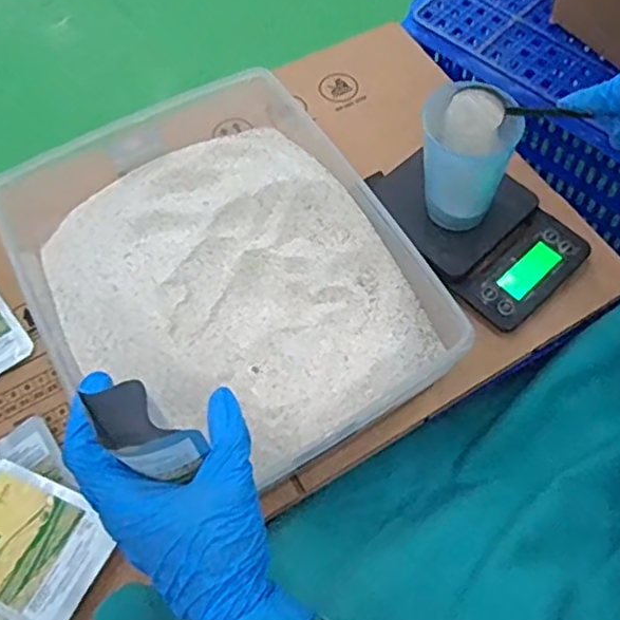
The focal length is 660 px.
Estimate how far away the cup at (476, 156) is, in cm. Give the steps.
Endpoints: (472, 81), (472, 229)
Actual size ≈ 12.4 cm
Size in pixels = 229 - 81 = 148 px
Depth = focal length * actual size / size in pixels = 660 * 12.4 / 148 = 55.3 cm
